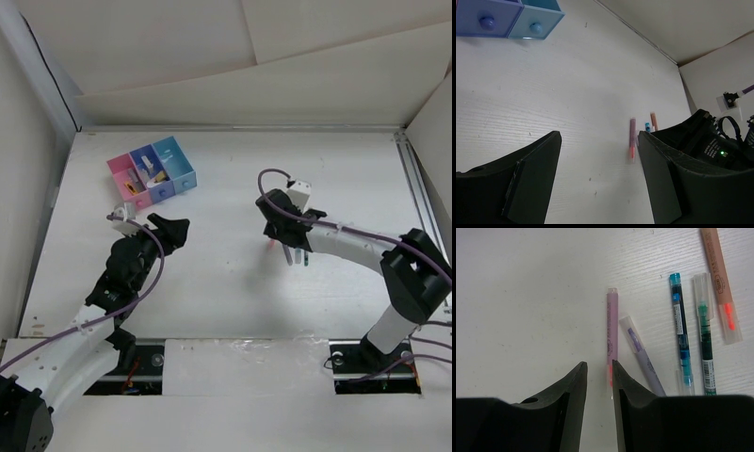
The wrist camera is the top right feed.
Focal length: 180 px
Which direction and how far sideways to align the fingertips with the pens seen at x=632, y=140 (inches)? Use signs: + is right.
2.7
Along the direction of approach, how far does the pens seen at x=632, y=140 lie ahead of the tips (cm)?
14.6
